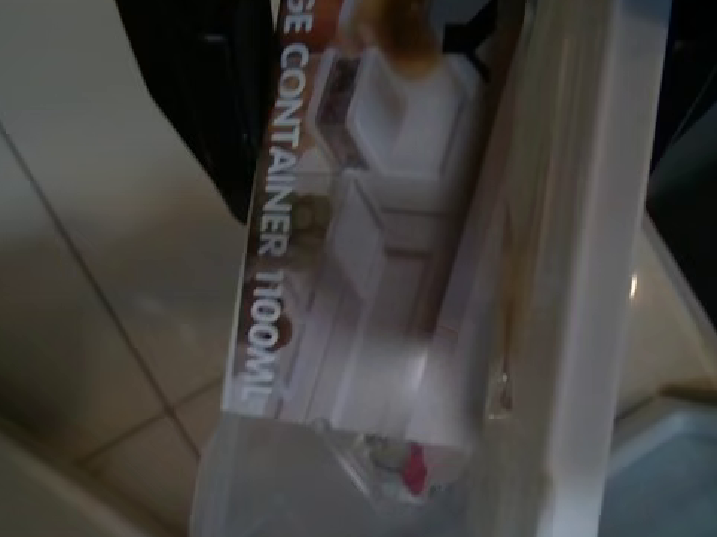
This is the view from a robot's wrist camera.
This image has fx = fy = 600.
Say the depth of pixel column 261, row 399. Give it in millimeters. 97 millimeters
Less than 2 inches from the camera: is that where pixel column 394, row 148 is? nope
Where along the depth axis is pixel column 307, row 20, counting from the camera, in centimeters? 8.6 centimeters
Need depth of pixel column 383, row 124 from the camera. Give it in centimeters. 8.5 centimeters
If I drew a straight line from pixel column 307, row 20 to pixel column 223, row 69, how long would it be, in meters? 0.017 meters
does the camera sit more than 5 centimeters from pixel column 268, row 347 yep
